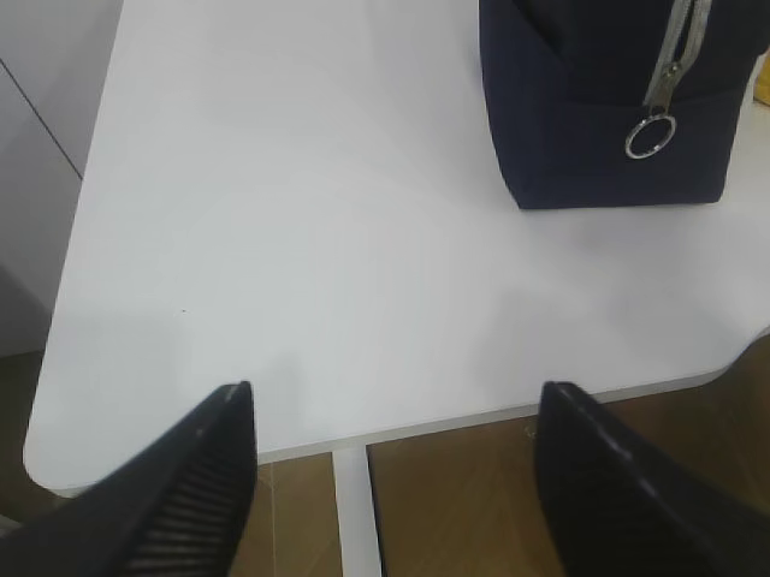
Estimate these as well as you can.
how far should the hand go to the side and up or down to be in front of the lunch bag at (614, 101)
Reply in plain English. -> Approximately 11.7cm to the right and 4.2cm up.
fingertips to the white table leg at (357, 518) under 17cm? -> No.
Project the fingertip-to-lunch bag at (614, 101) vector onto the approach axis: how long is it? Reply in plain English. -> 22.6cm along the approach axis.
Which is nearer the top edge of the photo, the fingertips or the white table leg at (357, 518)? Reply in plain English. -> The fingertips are closer to the top edge than the white table leg at (357, 518).
